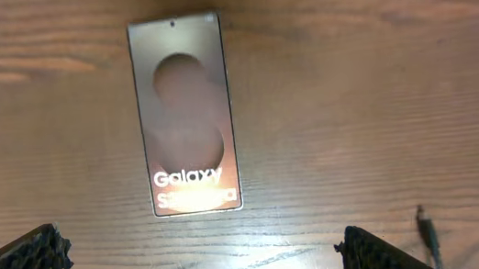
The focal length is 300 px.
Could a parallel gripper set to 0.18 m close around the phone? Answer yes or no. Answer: yes
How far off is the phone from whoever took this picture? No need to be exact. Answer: 0.24 m
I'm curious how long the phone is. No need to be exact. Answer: 0.16 m
